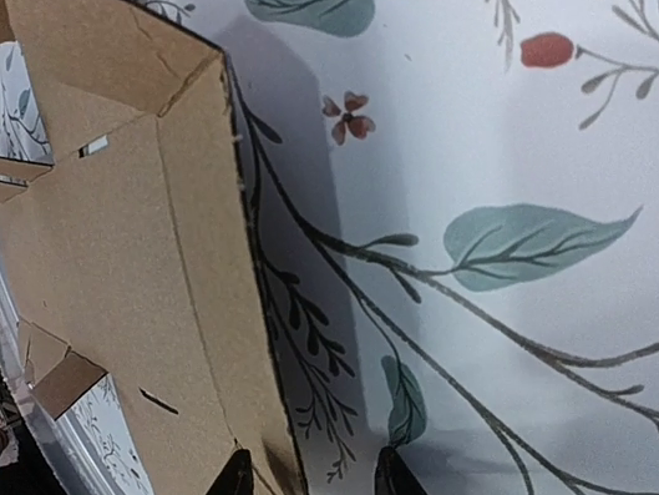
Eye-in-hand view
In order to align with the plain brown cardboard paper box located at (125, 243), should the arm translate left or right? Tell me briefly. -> My answer: left.
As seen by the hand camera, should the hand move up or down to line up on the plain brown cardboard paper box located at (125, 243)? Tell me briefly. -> Direction: up.
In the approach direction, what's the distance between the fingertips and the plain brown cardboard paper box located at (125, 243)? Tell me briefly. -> Around 6.7 cm forward.
